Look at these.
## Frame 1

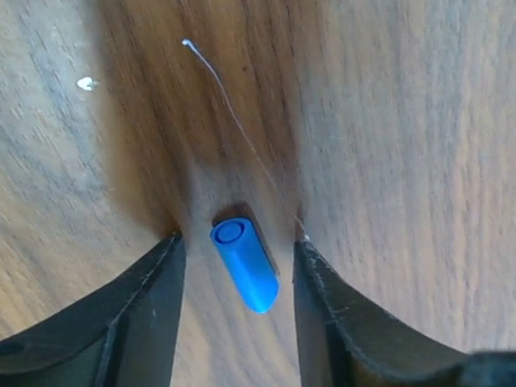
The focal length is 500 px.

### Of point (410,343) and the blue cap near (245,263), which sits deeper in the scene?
blue cap near (245,263)

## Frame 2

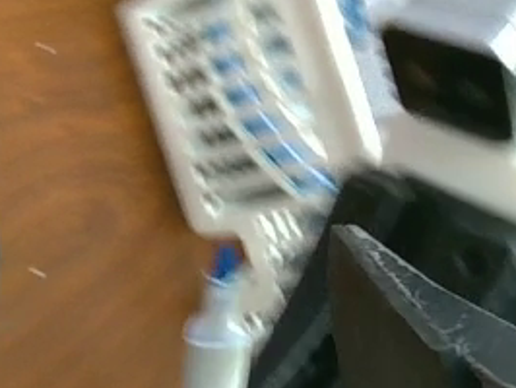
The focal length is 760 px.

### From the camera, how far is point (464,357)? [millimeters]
87

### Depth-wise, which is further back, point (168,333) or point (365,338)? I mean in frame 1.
point (168,333)

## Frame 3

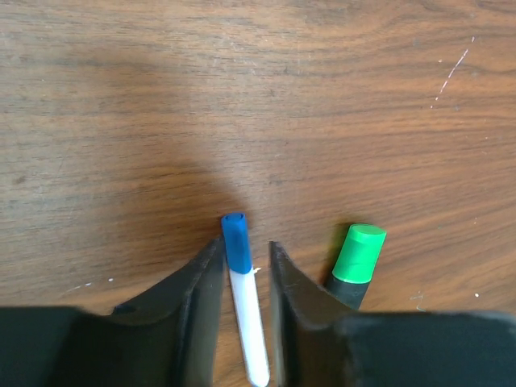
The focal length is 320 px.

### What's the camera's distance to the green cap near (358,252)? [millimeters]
179

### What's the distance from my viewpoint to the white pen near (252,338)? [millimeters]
184

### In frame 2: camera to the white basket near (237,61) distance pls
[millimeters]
487

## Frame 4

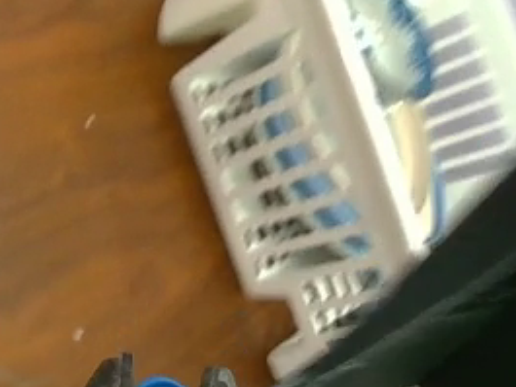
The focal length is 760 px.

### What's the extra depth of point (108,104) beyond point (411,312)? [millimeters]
345

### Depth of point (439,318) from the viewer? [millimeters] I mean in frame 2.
99

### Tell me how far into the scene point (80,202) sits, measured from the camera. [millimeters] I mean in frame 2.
455

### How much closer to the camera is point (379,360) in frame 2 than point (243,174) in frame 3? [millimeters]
42

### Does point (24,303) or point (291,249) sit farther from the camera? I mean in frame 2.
point (291,249)

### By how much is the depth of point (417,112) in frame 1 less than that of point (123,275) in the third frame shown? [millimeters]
25

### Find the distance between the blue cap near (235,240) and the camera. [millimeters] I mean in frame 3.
157

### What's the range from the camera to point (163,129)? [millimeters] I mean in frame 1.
125

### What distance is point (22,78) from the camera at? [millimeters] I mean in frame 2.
432

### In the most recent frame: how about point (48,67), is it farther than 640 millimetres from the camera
No.

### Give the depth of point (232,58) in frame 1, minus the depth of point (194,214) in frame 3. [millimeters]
-40

